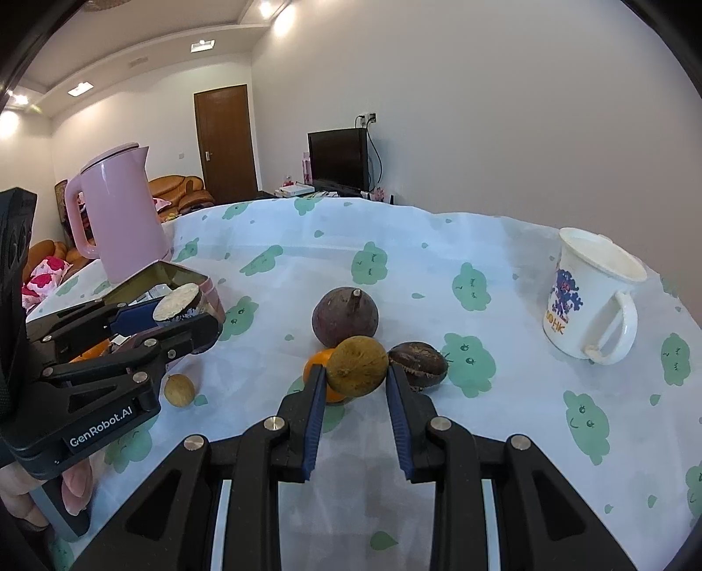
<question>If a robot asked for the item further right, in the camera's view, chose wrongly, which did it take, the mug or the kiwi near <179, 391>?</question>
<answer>the kiwi</answer>
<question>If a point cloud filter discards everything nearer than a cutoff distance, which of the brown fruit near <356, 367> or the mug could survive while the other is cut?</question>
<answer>the mug</answer>
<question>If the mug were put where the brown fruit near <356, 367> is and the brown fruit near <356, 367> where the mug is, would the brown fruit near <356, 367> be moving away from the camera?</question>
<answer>yes</answer>
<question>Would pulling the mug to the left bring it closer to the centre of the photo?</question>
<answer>yes</answer>
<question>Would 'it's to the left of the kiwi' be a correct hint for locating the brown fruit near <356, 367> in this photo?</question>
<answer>no</answer>
